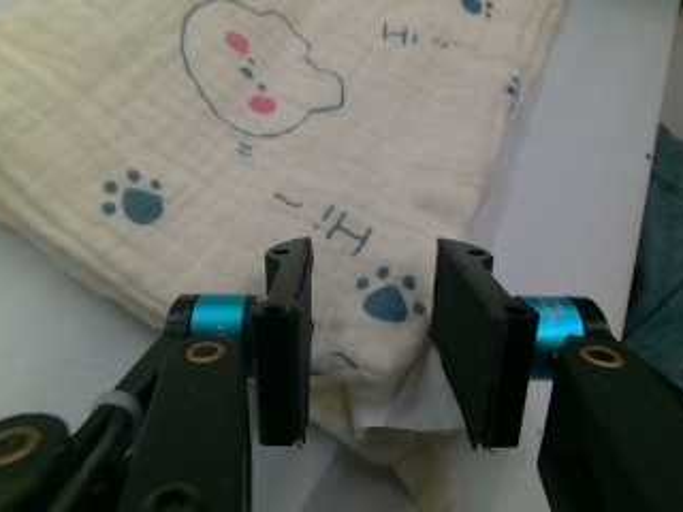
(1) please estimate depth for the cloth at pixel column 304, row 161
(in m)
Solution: approx. 0.132m
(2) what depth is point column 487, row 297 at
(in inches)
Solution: approx. 3.1in
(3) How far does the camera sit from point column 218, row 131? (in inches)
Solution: approx. 5.0in
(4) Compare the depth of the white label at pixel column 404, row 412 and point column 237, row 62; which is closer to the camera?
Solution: the white label at pixel column 404, row 412
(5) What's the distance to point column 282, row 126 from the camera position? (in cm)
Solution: approx. 13.8cm
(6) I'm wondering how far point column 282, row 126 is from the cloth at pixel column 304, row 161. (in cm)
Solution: approx. 1.5cm
